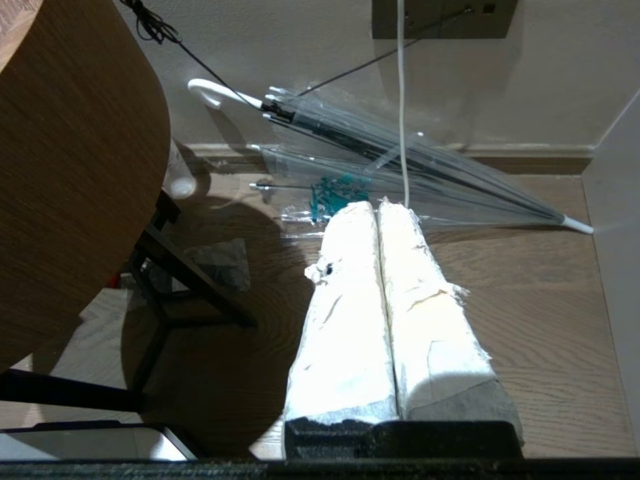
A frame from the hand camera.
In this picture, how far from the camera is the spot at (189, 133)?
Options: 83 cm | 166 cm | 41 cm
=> 83 cm
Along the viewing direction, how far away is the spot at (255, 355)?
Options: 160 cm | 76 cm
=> 76 cm
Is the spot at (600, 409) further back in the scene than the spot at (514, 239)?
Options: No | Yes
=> No
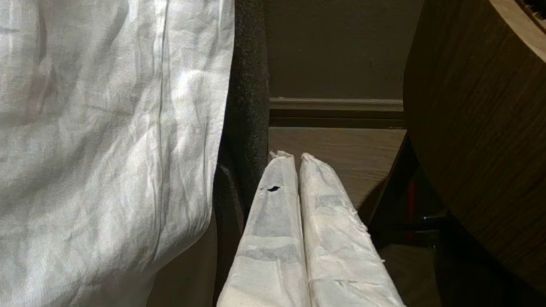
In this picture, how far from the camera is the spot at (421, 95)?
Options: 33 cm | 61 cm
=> 33 cm
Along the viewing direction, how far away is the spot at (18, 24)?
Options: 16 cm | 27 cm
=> 16 cm
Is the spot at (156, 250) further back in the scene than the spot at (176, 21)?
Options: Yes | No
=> No
